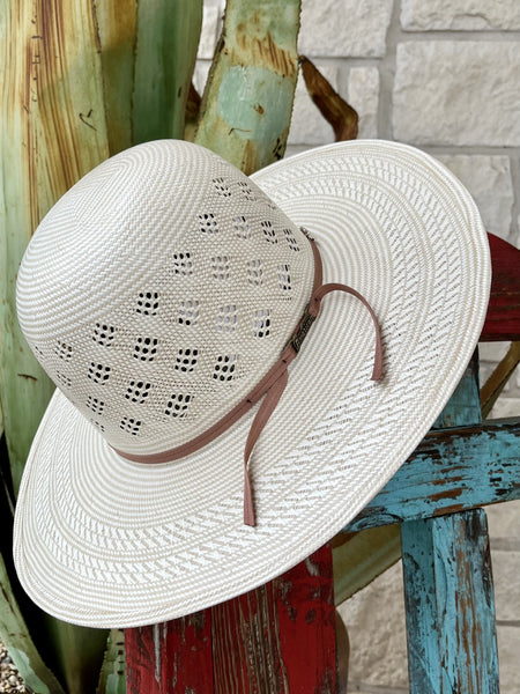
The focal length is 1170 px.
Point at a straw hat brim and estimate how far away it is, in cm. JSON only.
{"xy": [312, 429], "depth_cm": 75.2}
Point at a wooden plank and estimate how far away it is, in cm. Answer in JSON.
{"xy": [245, 642], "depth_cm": 82.2}
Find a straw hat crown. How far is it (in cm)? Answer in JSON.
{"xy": [161, 293], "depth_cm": 72.1}
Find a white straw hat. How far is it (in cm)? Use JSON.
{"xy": [198, 359], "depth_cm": 74.2}
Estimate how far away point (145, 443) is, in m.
0.782
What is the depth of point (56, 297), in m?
0.733
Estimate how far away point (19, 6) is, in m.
0.972
